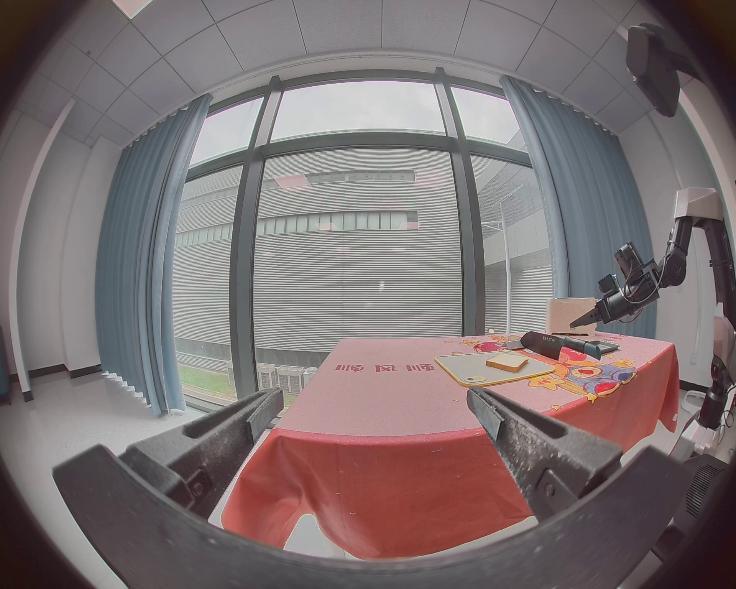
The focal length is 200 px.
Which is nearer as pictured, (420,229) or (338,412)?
(338,412)

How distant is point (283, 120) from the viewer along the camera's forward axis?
4.031ft

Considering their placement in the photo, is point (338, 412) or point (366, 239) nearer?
point (338, 412)

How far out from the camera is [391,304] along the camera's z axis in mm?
1207

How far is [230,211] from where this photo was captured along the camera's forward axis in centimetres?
118.2

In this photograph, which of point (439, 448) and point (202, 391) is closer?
point (439, 448)

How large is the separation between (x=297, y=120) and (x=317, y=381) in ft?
5.98

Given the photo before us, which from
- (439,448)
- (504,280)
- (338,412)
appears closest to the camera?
(439,448)

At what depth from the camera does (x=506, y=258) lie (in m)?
1.16

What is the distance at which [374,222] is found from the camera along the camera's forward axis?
3.977 feet

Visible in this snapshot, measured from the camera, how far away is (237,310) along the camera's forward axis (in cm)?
107.1

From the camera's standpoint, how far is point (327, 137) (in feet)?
3.87

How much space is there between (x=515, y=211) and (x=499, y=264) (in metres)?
0.43

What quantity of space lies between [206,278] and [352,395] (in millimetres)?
1453

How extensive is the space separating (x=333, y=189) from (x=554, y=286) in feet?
5.09

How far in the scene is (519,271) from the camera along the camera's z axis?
115.9 cm

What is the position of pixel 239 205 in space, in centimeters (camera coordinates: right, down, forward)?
(-81.0, -55.9, 107.0)

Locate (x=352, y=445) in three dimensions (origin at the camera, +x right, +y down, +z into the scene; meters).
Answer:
(-0.019, 0.177, 0.202)

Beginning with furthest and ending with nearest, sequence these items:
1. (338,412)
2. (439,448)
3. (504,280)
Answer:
(504,280), (338,412), (439,448)

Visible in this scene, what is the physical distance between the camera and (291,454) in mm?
198

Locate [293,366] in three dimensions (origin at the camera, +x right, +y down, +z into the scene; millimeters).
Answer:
(-489, 469, 1218)

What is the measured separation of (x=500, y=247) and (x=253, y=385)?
1.87 metres

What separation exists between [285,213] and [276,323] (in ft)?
2.37
